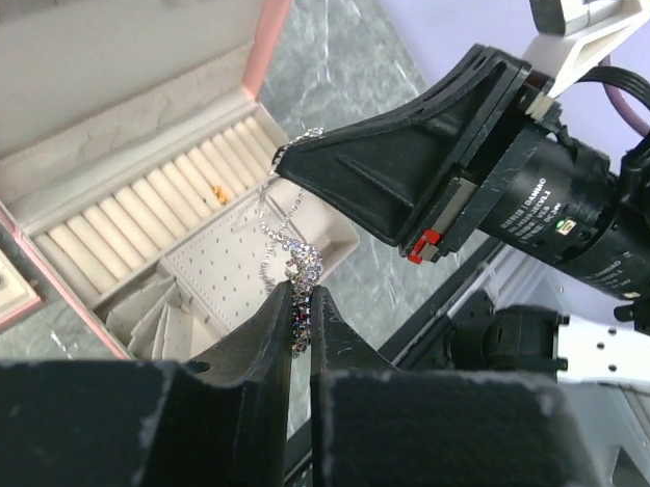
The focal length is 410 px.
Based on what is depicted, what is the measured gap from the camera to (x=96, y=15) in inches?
7.99

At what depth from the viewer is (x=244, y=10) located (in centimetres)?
29.4

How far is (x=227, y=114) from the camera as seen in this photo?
0.367 m

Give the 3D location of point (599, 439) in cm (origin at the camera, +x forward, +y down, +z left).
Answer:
(67.8, 33.0, -46.1)

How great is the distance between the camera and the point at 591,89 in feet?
1.776

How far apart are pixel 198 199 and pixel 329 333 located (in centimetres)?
28.0

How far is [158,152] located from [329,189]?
0.590ft

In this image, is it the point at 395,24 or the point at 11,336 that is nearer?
the point at 11,336

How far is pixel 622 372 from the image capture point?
384 mm

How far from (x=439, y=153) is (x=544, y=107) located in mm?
49

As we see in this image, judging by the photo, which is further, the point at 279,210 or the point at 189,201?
the point at 279,210

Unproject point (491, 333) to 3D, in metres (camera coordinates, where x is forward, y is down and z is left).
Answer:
(0.474, 0.106, -0.194)

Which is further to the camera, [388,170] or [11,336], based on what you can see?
[11,336]

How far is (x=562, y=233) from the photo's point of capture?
195 millimetres

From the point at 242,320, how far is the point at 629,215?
264mm

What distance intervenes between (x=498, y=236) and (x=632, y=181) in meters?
0.061

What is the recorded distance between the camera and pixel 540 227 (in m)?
0.195

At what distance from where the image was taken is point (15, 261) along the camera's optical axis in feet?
1.063

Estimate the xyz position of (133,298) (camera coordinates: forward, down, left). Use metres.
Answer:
(0.301, 0.041, 0.143)

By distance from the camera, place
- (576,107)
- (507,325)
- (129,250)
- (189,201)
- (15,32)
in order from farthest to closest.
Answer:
(576,107) → (507,325) → (189,201) → (129,250) → (15,32)

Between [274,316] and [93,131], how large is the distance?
23.1 centimetres

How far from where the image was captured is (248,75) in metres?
0.363

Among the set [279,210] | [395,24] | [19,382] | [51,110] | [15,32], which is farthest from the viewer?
[395,24]
